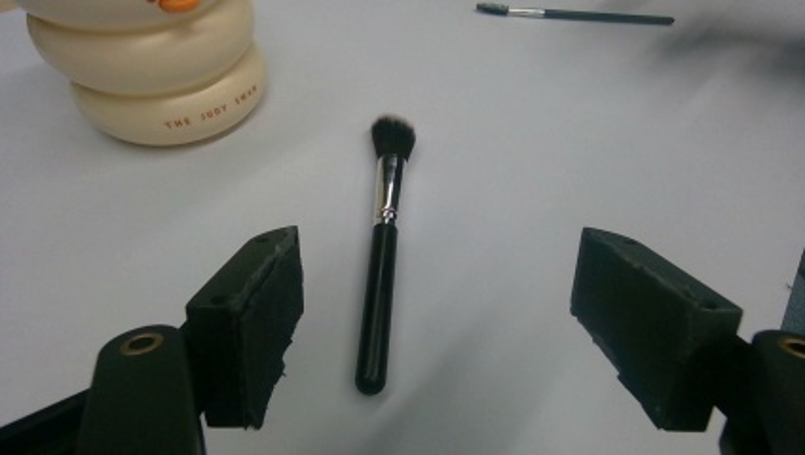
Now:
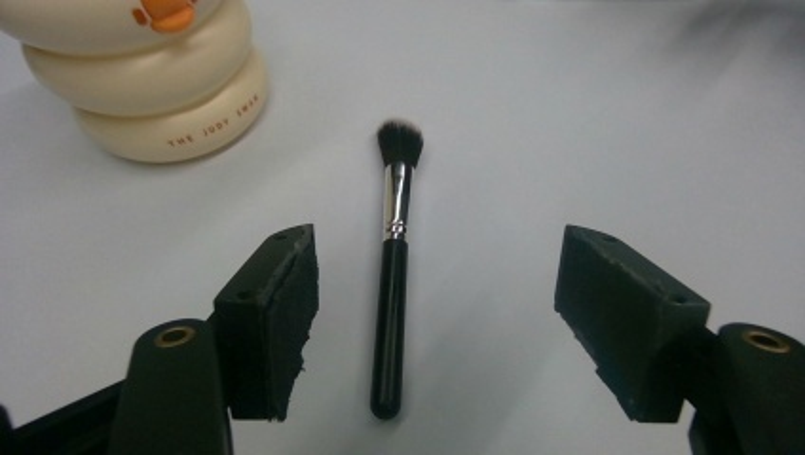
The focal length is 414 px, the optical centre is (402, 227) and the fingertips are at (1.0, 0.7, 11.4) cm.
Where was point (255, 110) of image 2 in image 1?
[253, 101]
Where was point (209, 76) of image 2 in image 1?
[211, 61]
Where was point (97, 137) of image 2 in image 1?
[93, 115]
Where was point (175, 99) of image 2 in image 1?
[175, 81]
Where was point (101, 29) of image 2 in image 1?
[109, 3]
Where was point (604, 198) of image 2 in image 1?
[595, 196]
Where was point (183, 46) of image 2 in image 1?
[188, 28]
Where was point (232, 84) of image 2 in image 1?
[232, 72]
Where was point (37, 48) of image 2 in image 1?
[42, 19]
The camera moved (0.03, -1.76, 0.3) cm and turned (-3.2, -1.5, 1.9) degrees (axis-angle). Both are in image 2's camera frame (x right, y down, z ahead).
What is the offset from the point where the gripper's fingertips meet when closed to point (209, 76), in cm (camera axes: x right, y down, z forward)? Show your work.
Same point in image 1: (211, 61)
Lens distortion: small
With the camera's turn undone = (211, 61) rotated by (3.2, 1.5, -1.9) degrees = (214, 42)
Disparity in y = 42 - 76 = -34 px
Pixels from centre = 42 - 227 = -185 px
Depth = (focal length * move down - pixels from centre * move ahead) / disparity = (414 * (-1.76) - (-185) * 0.3) / (-34) = (-728.64 - (-55.5)) / (-34) = -673.14 / (-34) = 19.8 cm
Right of the camera = (x - centre x) * depth / focal length = (209 - 402) * 19.8 / 414 = -9.2 cm
Down from the camera = (y - centre y) * depth / focal length = (76 - 227) * 19.8 / 414 = -7.2 cm
Offset = (right, down, depth) - fingertips = (-9.2, -7.2, 19.8) - (1.0, 0.7, 11.4) = (-10.2, -7.9, 8.4) cm
Between the fingers? no
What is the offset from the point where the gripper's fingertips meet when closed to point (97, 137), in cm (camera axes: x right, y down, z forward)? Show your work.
Same point in image 1: (93, 115)
Lens distortion: small
With the camera's turn undone = (93, 115) rotated by (3.2, 1.5, -1.9) degrees = (101, 102)
Disparity in y = 102 - 137 = -35 px
Pixels from centre = 102 - 227 = -125 px
Depth = (focal length * move down - pixels from centre * move ahead) / disparity = (414 * (-1.76) - (-125) * 0.3) / (-35) = (-728.64 - (-37.5)) / (-35) = -691.14 / (-35) = 19.7 cm
Right of the camera ≈ -14.7 cm
Down from the camera ≈ -4.4 cm
Offset = (right, down, depth) - fingertips = (-14.7, -4.4, 19.7) - (1.0, 0.7, 11.4) = (-15.7, -5.1, 8.3) cm
Between the fingers? no
